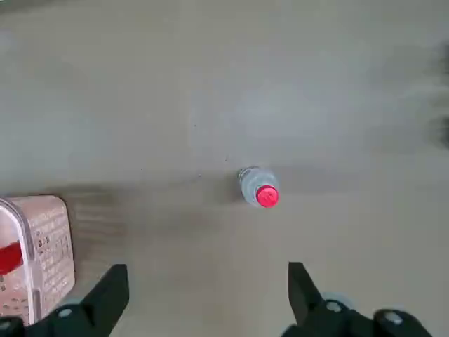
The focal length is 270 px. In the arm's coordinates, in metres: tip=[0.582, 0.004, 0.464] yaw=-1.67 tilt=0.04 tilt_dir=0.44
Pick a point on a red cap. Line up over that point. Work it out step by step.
Red cap: pixel (267, 194)
Where the gripper would land: (226, 178)
Error right in the picture: about 0.062 m
Error up in the picture: about 0.000 m
Picture right, in the arm's axes = (cos(yaw), sin(yaw)) = (cos(-1.67), sin(-1.67)) = (-0.099, -0.995)
Picture up, in the arm's axes = (-sin(yaw), cos(yaw)) = (0.995, -0.099)
Move = error right * picture right + error up * picture up = 0.062 * (-0.099, -0.995) + 0.000 * (0.995, -0.099) = (-0.006, -0.062) m
Target = tip + move = (0.582, 0.004) + (-0.006, -0.062) = (0.576, -0.058) m
Distance to move = sqrt((-0.006)^2 + (-0.062)^2) = 0.062 m
Lined up before moving (within 0.02 m)? 0.062 >= 0.02, so no
